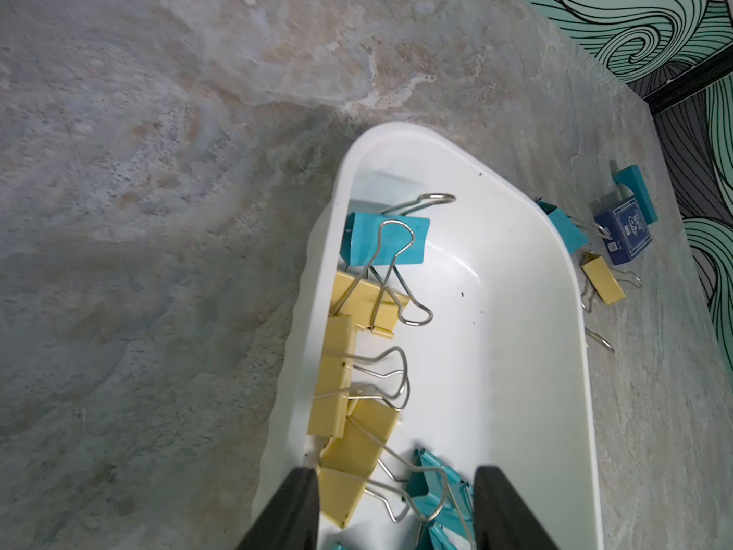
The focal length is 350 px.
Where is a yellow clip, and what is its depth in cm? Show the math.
Pixel: (350, 454)
Edge pixels: (324, 447), (373, 470)
Size in the image = √((373 − 324)² + (470 − 447)²) = 54 px
True size ≈ 2.4 cm
Distance from the camera = focal length × true size ÷ size in the image = 350 × 2.4 ÷ 54 = 15.6 cm
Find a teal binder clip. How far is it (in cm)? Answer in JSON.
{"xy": [426, 489], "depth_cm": 17.9}
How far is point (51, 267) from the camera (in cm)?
12.7
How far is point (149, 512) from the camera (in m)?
0.13
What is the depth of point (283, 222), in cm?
18.3
